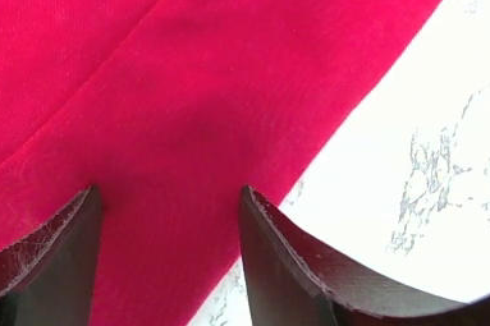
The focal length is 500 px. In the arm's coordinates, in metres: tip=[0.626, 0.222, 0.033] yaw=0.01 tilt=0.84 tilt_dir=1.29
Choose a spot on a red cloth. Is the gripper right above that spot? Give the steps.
Red cloth: at (21, 15)
Spot straight below the gripper: (164, 200)
Error right in the picture ≈ -0.040 m
Error up in the picture ≈ 0.053 m
Picture right, in the arm's axes = (cos(yaw), sin(yaw)) = (cos(0.01), sin(0.01)) = (1.000, 0.010)
Picture up, in the arm's axes = (-sin(yaw), cos(yaw)) = (-0.010, 1.000)
Move = error right · picture right + error up · picture up = -0.040 · (1.000, 0.010) + 0.053 · (-0.010, 1.000) = (-0.041, 0.053) m
New position = tip + move = (0.626, 0.222) + (-0.041, 0.053) = (0.585, 0.275) m
Distance to move = √((-0.041)² + 0.053²) = 0.067 m
Lined up (within 0.02 m)? 0.067 ≥ 0.02, so no
